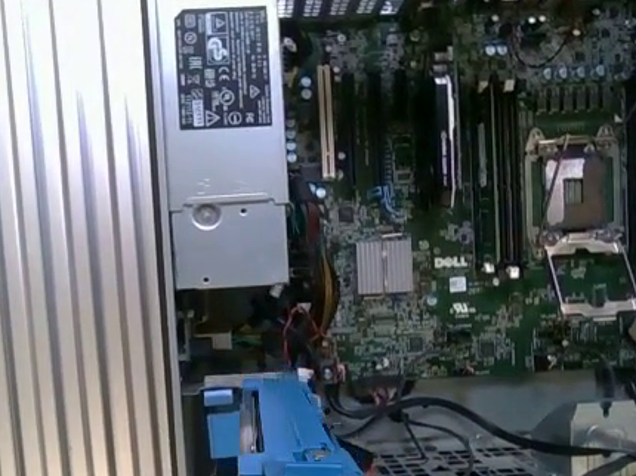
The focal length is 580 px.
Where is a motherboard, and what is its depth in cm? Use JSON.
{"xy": [487, 154], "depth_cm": 45.4}
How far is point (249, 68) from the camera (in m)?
0.312
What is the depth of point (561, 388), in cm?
48.1
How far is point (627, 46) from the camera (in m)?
0.452
